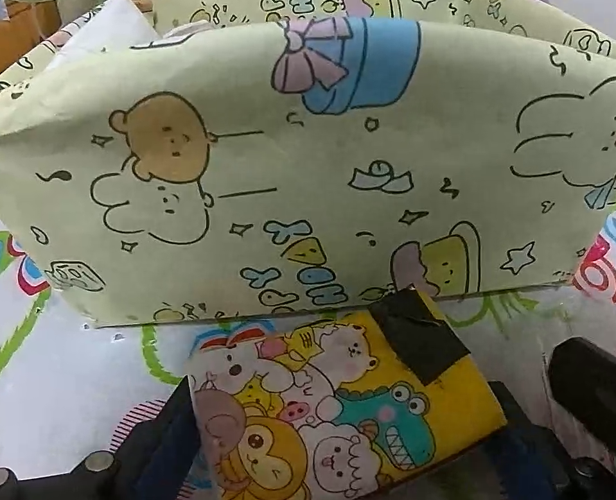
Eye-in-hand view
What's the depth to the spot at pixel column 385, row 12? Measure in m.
0.184 m
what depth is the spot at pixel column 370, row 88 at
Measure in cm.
7.3 cm
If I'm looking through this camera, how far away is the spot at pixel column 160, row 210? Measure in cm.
9.2 cm
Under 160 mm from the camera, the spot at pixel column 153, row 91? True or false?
true
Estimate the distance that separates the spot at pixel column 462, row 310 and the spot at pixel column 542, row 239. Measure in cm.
3.9 cm
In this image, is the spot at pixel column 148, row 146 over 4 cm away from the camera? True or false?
true
